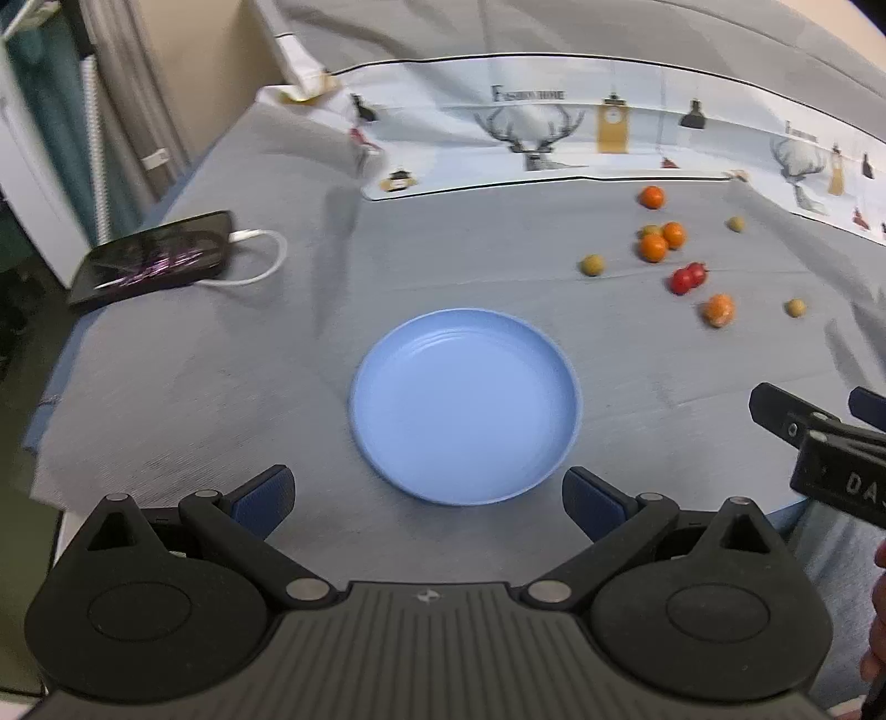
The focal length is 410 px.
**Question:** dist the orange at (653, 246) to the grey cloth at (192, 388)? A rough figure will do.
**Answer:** 21in

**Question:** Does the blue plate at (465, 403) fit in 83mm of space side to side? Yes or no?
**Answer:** No

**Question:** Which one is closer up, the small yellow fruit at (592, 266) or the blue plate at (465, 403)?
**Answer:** The blue plate

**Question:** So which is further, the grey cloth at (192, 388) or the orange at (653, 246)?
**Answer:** The orange

